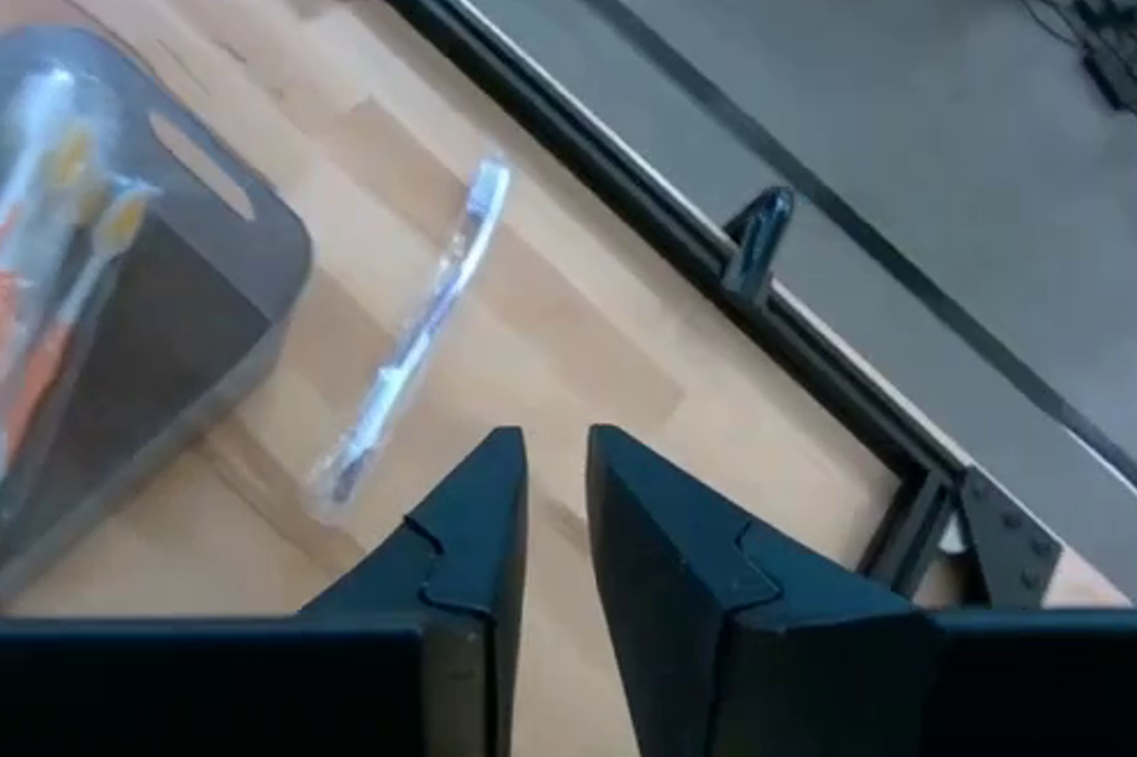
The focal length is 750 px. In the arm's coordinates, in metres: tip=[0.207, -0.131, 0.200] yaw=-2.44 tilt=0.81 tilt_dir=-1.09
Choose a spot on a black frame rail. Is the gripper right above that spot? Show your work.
Black frame rail: pixel (947, 495)
Going straight down, the gripper lands at: (403, 596)
Offset right in the image ≈ 0.265 m
Offset up in the image ≈ 0.053 m
Image right, in the arm's axes = (cos(yaw), sin(yaw)) = (cos(-2.44), sin(-2.44)) = (-0.764, -0.645)
Image up, in the arm's axes = (-sin(yaw), cos(yaw)) = (0.645, -0.764)
Move = offset right · image right + offset up · image up = 0.265 · (-0.764, -0.645) + 0.053 · (0.645, -0.764) = (-0.168, -0.211) m
Goal = tip + move = (0.207, -0.131) + (-0.168, -0.211) = (0.039, -0.342) m
Distance to move = √((-0.168)² + (-0.211)²) = 0.270 m
Lined up (within 0.02 m)? 0.270 ≥ 0.02, so no
